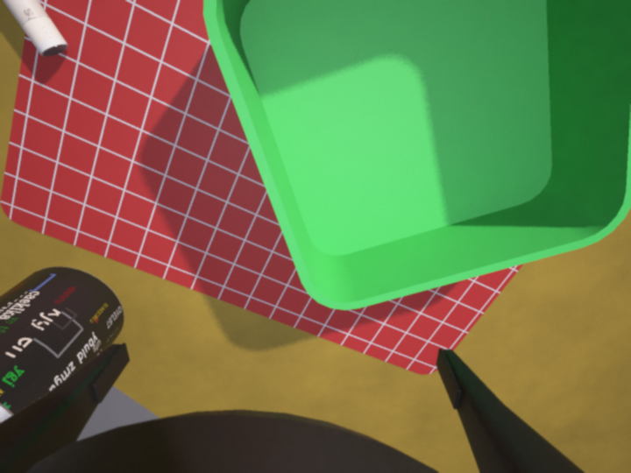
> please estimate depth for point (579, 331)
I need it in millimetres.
291 millimetres
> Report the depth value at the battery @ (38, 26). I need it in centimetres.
18.3 centimetres
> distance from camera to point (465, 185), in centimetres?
23.4 centimetres
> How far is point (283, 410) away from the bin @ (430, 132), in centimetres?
26.0 centimetres
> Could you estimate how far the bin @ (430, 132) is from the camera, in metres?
0.220 metres
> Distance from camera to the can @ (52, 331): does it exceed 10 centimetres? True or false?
True
